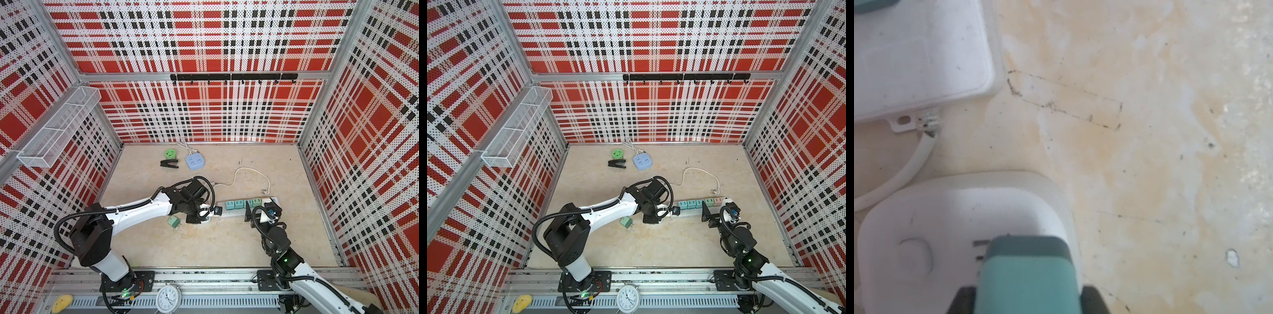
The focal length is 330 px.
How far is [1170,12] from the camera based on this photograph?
0.147 meters

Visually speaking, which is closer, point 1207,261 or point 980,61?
point 980,61

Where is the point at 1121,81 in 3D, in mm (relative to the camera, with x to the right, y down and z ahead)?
(26, -33, 154)

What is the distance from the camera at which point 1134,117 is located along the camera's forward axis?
157 mm

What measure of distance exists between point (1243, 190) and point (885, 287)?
0.164 m

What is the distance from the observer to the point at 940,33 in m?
0.126

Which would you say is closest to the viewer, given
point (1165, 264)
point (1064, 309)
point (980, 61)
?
point (1064, 309)

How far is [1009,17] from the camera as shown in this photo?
5.98 inches

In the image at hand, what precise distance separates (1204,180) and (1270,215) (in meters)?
0.030

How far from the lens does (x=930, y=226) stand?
0.142 meters

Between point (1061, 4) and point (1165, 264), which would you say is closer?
point (1061, 4)

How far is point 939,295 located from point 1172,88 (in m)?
0.133

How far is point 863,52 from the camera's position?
0.129 m

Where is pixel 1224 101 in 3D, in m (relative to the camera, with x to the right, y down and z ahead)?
(0.069, -0.023, 0.153)

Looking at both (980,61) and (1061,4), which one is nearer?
(980,61)

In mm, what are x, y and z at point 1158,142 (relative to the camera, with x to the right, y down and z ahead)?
(42, -7, 159)

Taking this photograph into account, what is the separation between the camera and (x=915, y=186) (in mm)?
147

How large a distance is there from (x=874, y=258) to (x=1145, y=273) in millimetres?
124

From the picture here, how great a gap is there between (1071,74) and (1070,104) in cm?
1.3

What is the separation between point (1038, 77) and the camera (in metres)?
0.156

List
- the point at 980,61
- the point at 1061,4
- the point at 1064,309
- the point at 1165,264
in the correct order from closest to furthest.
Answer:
the point at 1064,309
the point at 980,61
the point at 1061,4
the point at 1165,264

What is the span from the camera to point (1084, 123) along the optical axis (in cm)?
15.9

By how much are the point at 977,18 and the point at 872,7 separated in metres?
0.043
